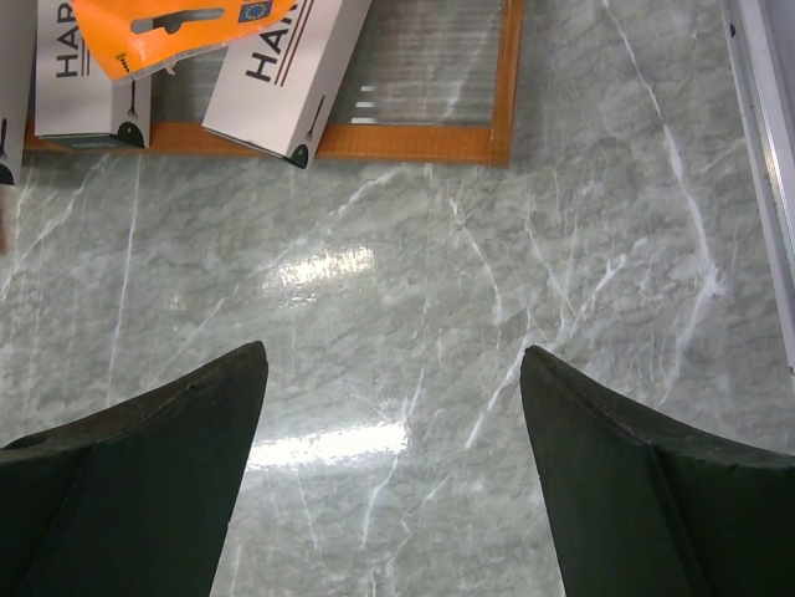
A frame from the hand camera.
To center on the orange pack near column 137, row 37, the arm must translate left.
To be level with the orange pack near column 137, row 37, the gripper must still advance 6.4 cm.
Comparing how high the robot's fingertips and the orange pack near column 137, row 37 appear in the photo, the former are lower.
